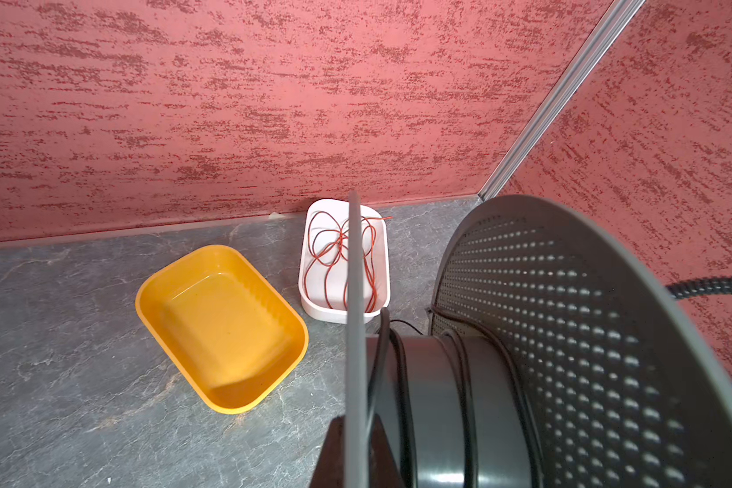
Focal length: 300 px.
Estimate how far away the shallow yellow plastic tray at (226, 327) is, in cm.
45.5
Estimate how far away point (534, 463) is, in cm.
9.7
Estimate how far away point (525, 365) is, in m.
0.109
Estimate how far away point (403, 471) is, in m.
0.096
